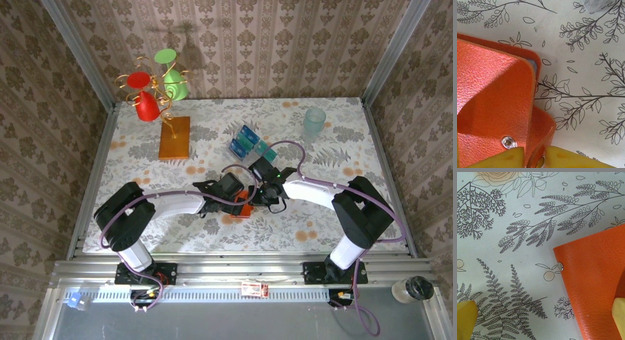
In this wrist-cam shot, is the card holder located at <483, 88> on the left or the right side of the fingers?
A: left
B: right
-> A: left
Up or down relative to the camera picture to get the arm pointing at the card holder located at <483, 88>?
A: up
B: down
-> A: up
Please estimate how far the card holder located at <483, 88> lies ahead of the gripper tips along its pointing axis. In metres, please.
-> 0.019 m
